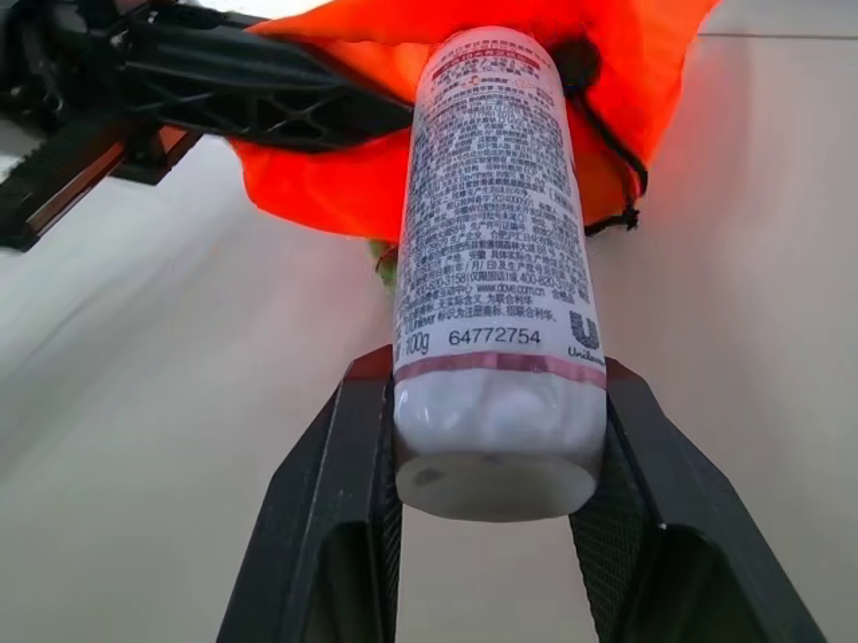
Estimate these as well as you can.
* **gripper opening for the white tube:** 2.9 centimetres
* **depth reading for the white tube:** 7.3 centimetres
